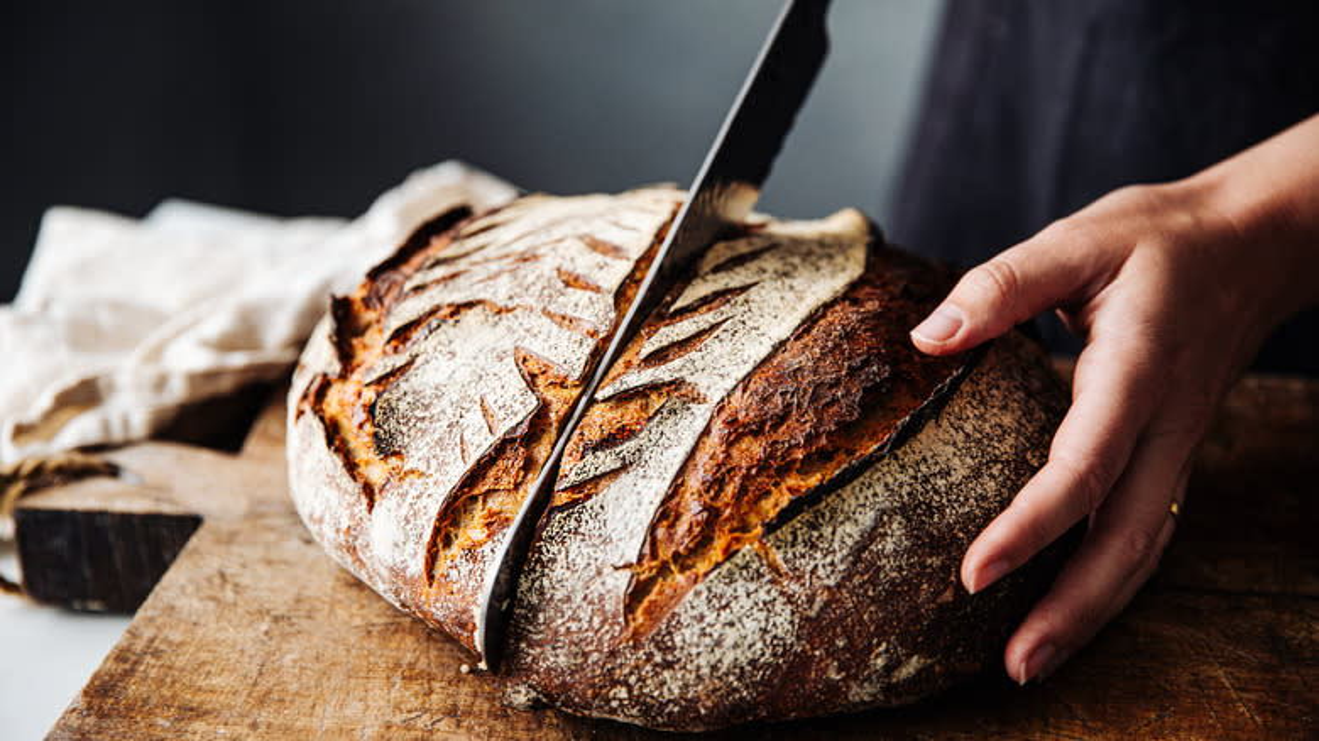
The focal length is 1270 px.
measured distance the point at (783,483) to the loaf of sourdough bread near (675,466) ... 4 centimeters
depth reading for the loaf of sourdough bread ... 43 centimeters
measured distance the point at (695,471) to the point at (973,550) ... 10 centimeters
camera-to-point at (783,483) distance ... 43 centimeters
